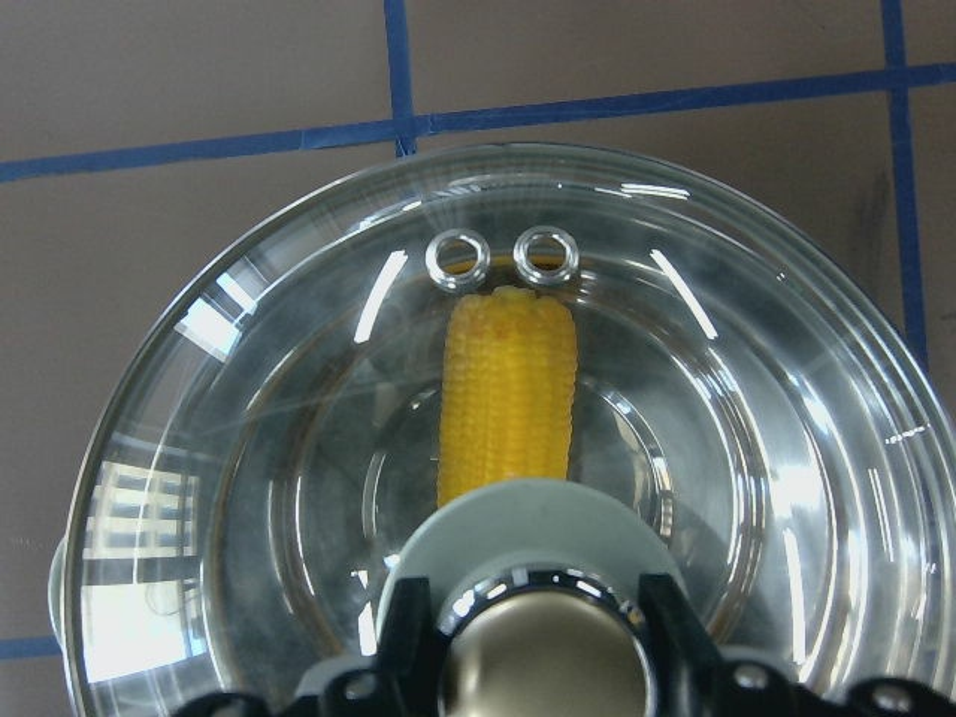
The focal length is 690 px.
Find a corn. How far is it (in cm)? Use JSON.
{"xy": [510, 344], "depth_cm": 24.4}
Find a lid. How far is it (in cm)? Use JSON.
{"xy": [695, 426], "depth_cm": 26.3}
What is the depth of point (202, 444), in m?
0.220
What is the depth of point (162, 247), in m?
0.337
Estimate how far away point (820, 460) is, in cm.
22.2
